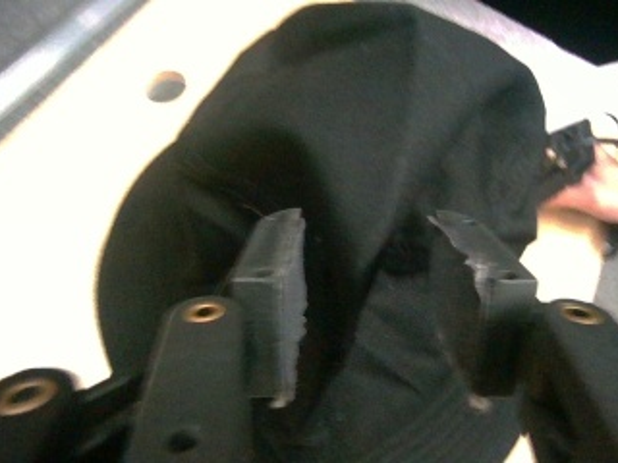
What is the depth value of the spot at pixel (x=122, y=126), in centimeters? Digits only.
53.1
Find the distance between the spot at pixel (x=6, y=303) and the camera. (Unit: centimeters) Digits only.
43.8
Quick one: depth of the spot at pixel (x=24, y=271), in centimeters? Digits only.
45.4
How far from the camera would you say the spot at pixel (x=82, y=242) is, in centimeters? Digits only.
47.1
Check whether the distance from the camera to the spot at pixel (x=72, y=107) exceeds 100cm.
Nope
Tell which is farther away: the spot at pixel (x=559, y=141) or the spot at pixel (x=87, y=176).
spot at pixel (x=87, y=176)
